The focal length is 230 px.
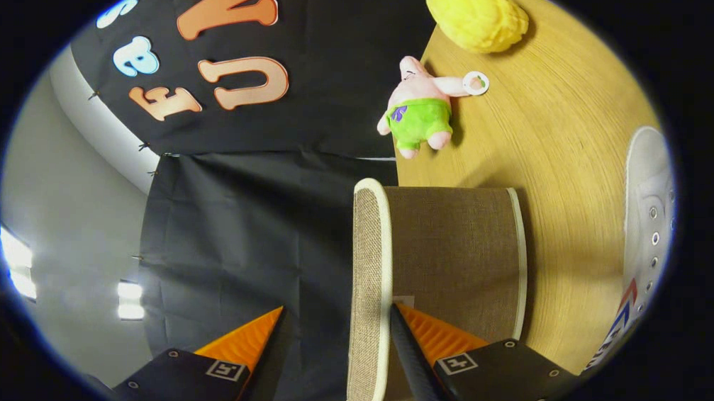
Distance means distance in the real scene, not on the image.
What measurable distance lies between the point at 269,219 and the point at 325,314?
537 mm

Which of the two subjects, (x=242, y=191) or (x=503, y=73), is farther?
(x=242, y=191)

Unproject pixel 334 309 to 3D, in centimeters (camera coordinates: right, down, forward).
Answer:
(-8.4, 50.4, 84.3)

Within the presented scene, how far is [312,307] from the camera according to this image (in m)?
0.842

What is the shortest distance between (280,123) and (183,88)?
1.594 ft

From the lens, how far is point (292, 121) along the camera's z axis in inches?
36.91

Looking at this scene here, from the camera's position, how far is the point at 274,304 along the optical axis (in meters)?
0.839

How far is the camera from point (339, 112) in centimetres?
88.3

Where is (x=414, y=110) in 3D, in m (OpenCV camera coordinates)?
(0.101, -0.179, 0.367)

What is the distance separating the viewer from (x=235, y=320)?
79.0 centimetres

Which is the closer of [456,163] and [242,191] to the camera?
[456,163]

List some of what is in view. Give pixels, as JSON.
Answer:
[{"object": "square white-bordered tag", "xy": [457, 363]}, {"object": "flat black mount", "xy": [501, 378]}]

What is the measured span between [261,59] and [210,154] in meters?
0.821

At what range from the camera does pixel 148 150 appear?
1.036m

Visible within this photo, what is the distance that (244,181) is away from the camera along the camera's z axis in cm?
106.5

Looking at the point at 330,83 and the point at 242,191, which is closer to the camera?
the point at 330,83

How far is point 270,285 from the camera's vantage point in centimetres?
87.2

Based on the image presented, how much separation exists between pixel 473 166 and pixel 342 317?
80.6 cm
